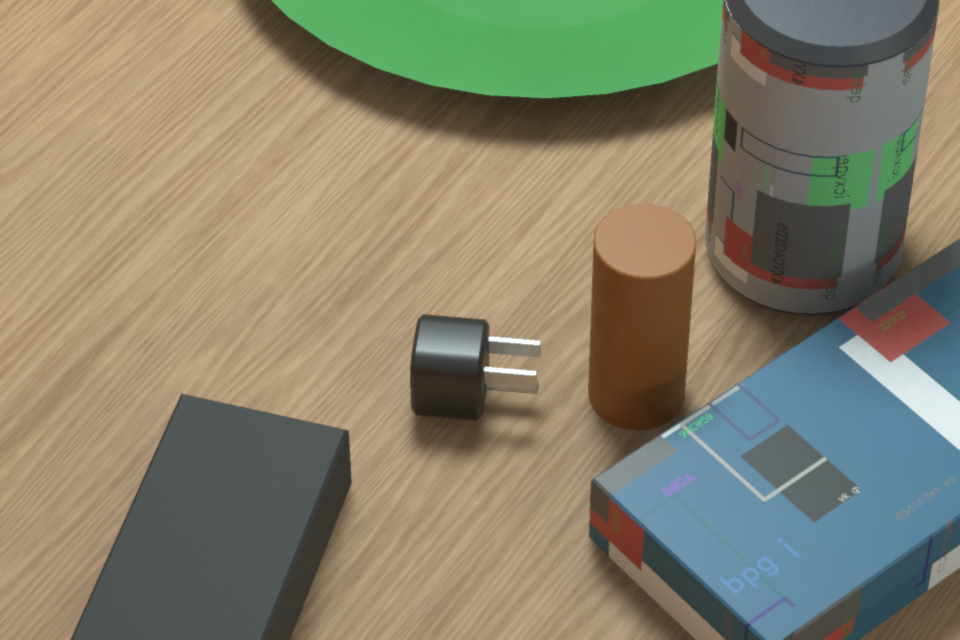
Operator: Can you tell how far the cylinder @ x=640, y=315 is from the camera?
(A) 0.935 m (B) 1.862 m
Robot: A
Operator: Can you tell how far the charger @ x=463, y=367 is from the camera?
(A) 0.497 m (B) 0.257 m (C) 0.959 m (D) 0.133 m
Robot: C
Operator: What's the range from the camera to the can @ x=815, y=147?
(A) 4.062 m (B) 1.536 m (C) 2.498 m (D) 0.945 m
Robot: D
Operator: For this image, determine the depth of the point at x=671, y=577.
(A) 1.822 m (B) 0.915 m
Robot: B
Operator: I need to know if the point at x=199, y=205 is closer than 2 m to the camera.
(A) No (B) Yes
Robot: B
Operator: Please determine how far apart the can @ x=815, y=147 and the point at x=359, y=378 are.
(A) 0.412 m (B) 0.647 m (C) 0.262 m (D) 0.167 m
Robot: D
Operator: Camera distance of the point at x=949, y=1?
(A) 1.108 m (B) 0.766 m
Robot: A
